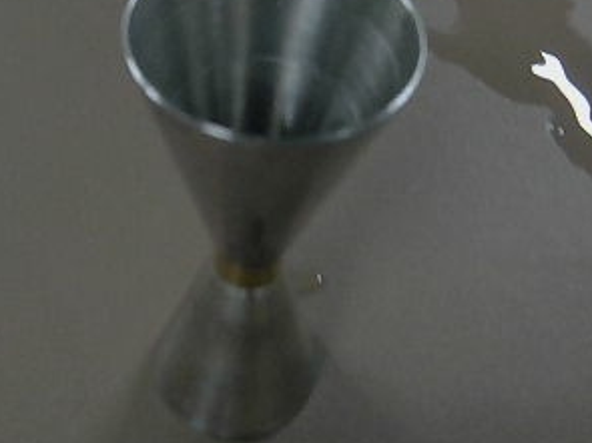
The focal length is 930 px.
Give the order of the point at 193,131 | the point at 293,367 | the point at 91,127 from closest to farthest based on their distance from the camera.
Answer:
the point at 193,131 → the point at 293,367 → the point at 91,127

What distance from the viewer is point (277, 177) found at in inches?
5.73

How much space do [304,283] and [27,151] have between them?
91 millimetres

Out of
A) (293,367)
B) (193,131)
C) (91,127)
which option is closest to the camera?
(193,131)

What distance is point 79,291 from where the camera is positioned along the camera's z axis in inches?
9.67

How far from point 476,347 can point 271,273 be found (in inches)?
3.09

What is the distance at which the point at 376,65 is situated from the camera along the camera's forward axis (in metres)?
0.161

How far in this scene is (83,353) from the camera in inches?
9.28

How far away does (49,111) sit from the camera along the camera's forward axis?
0.916 feet

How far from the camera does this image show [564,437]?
9.33 inches

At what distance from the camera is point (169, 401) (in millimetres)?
229

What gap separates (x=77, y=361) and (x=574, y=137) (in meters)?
0.165

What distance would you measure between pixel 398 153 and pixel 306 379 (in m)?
0.084

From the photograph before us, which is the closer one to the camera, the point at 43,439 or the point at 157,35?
the point at 157,35

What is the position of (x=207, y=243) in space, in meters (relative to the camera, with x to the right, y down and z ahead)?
(-0.024, 0.006, 0.258)

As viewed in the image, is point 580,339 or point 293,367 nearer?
point 293,367

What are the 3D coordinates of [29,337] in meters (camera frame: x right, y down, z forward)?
(-0.068, 0.030, 0.237)

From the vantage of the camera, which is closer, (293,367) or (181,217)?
(293,367)

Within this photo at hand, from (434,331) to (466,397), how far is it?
1.9 centimetres

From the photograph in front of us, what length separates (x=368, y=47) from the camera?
0.162m

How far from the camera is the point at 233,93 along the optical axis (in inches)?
6.86

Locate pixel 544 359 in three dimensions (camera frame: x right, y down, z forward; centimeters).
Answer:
(6.4, 3.6, 24.9)

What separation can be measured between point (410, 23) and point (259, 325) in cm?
8.1
